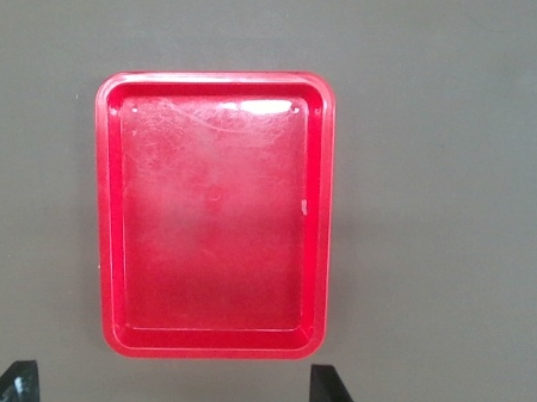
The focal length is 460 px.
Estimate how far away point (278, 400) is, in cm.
59.2
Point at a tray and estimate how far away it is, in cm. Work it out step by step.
Position in the image: (215, 161)
Edge pixels: (214, 73), (214, 357)
Span in the image = 357 - 73 = 284 px
Physical span ~ 33.1 cm
Distance = focal length * physical span / span in the image = 460 * 33.1 / 284 = 53.6 cm
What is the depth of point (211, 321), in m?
0.577
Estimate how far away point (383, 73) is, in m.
0.530
